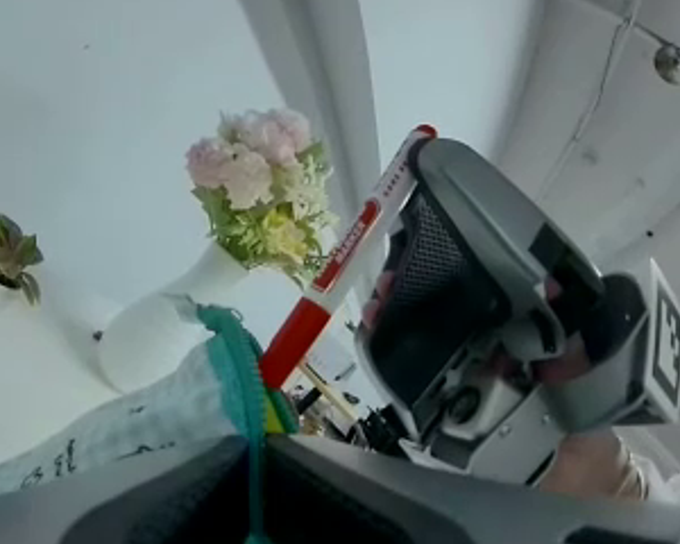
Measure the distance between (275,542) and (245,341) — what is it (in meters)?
0.070

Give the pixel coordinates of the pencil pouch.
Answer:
(168, 406)

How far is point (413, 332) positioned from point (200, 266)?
262 millimetres

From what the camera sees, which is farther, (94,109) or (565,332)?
(94,109)

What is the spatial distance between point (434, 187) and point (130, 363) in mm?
339

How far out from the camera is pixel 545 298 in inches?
5.41

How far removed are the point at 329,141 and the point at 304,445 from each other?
3.527ft

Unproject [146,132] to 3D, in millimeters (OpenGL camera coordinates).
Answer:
(-357, 273, -552)

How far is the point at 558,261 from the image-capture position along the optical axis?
0.139 m

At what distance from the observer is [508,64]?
5.399ft

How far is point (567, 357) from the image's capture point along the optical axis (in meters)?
0.143

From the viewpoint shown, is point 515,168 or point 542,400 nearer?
point 542,400

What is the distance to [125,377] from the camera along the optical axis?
314mm

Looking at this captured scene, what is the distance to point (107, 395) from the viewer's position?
0.296 meters

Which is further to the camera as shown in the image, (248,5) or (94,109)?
(248,5)

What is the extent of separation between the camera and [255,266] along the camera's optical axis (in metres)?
0.379

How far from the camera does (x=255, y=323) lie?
5.048 ft

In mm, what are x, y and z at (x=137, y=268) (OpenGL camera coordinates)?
(-500, 9, -749)
